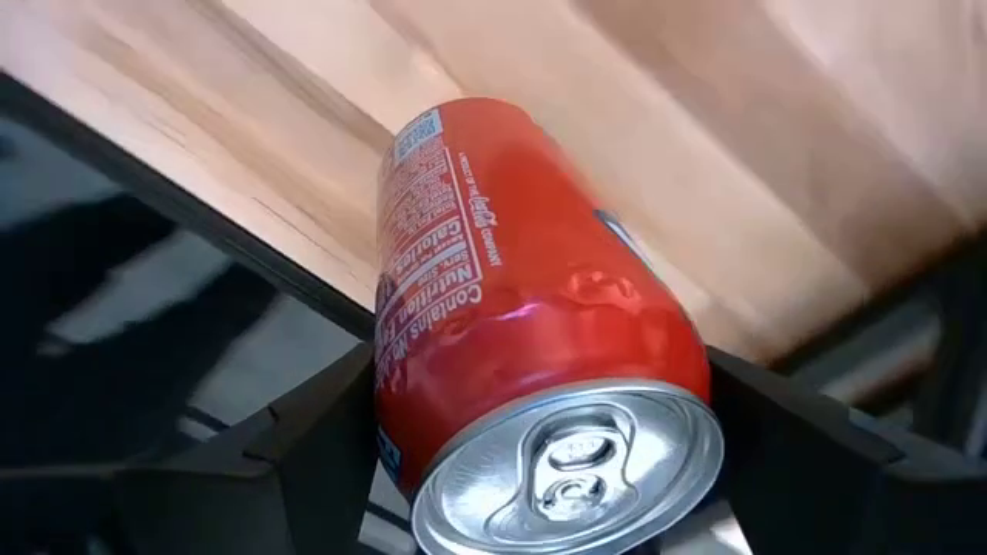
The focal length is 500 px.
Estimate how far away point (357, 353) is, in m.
0.096
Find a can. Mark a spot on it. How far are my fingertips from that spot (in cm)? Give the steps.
Where the fingertips would meet: pixel (551, 362), depth ≈ 10.9 cm
Can: pixel (549, 438), depth ≈ 7.7 cm
Forward = object depth - fingertip depth = 7.7 - 10.9 = -3.2 cm
Right of the fingertips ≈ -0.3 cm
Down from the fingertips ≈ 0.6 cm
Distance = sqrt(forward^2 + right^2 + down^2) = sqrt((-3.2)^2 + (-0.3)^2 + 0.6^2) = 3.3 cm
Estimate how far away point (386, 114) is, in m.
0.222
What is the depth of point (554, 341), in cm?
7.4
